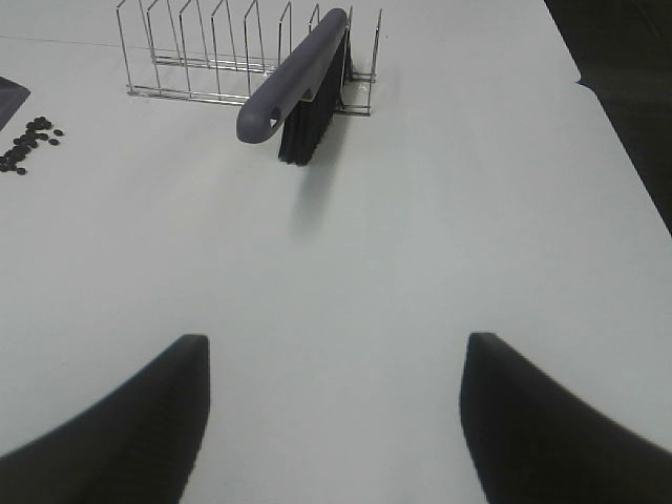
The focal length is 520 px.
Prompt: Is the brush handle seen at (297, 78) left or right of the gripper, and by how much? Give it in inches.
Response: left 1.0

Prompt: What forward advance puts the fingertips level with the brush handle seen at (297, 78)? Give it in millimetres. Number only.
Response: 379

